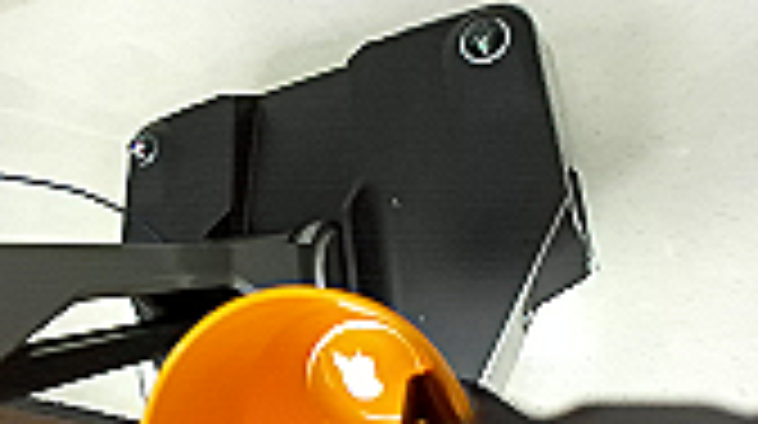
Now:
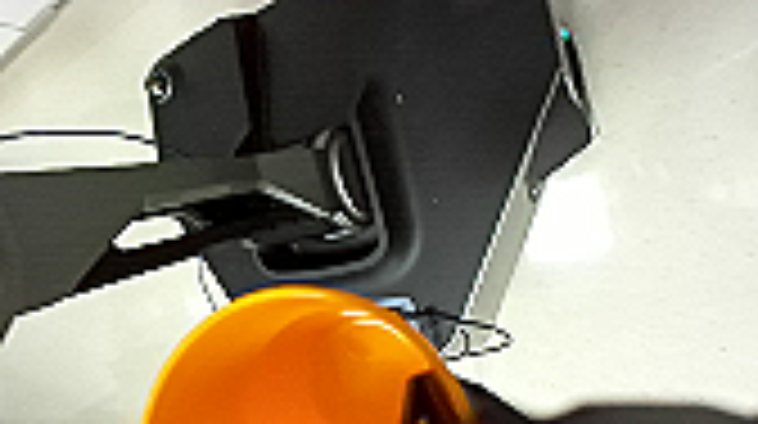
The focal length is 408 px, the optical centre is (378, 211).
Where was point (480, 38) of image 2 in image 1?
[485, 156]
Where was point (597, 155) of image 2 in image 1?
[585, 284]
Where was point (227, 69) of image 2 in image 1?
[219, 145]
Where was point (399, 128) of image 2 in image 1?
[392, 233]
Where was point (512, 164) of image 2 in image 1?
[511, 292]
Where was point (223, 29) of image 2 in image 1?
[222, 105]
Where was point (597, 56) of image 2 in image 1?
[588, 187]
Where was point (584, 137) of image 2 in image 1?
[582, 269]
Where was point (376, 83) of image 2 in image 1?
[373, 183]
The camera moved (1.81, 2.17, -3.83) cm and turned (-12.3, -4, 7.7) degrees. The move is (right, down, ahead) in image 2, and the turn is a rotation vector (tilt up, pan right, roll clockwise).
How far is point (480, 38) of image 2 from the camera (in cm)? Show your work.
Same point in image 1: (485, 156)
Lens distortion: small
Without the rotation = (485, 156) rotated by (12.3, 4, -7.7) degrees = (508, 43)
Disparity in x = 508 − 480 = 28 px
Pixels from centre = 508 − 378 = 130 px
Depth = (focal length × move right − pixels from centre × move ahead) / disparity = (408 × 1.81 − 130 × (-3.83)) / 28 = (738.48 − (-497.9)) / 28 = 1236.38 / 28 = 44.2 cm
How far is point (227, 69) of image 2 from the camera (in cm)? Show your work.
Same point in image 1: (219, 145)
Lens distortion: small
Without the rotation = (219, 145) rotated by (12.3, 4, -7.7) degrees = (230, 75)
Disparity in y = 75 − 69 = 6 px, too small to triangulate
Depth by eye ≈ 62.0 cm
